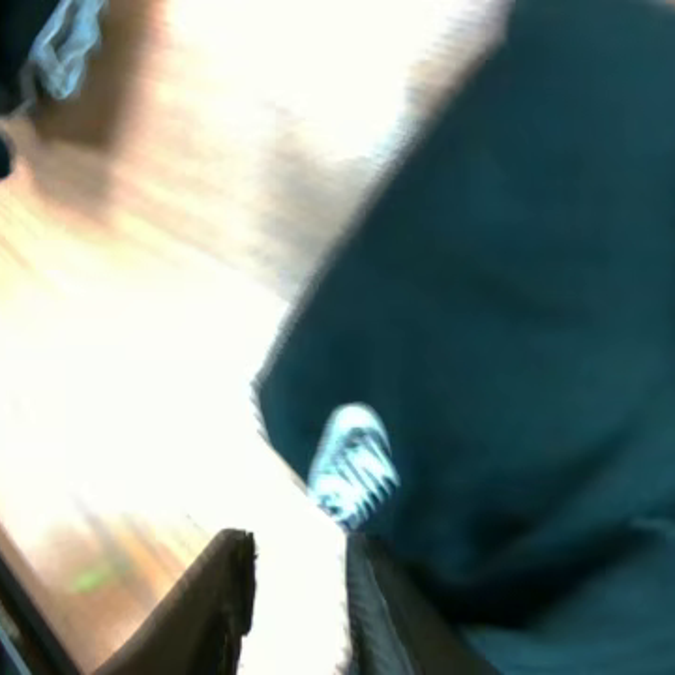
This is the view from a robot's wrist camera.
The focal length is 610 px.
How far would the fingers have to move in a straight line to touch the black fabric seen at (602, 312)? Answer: around 10.6 cm
